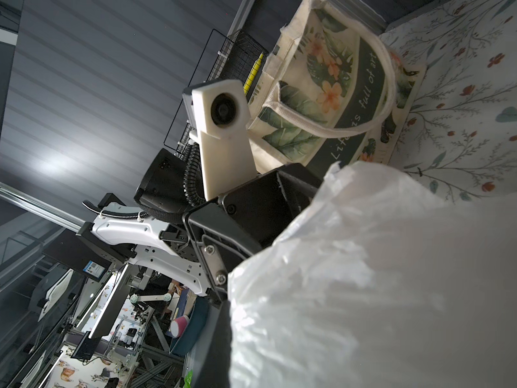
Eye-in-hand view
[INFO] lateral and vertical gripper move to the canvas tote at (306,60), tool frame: 9.8 centimetres right, 10.0 centimetres up
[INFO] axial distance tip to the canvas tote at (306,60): 27.0 centimetres
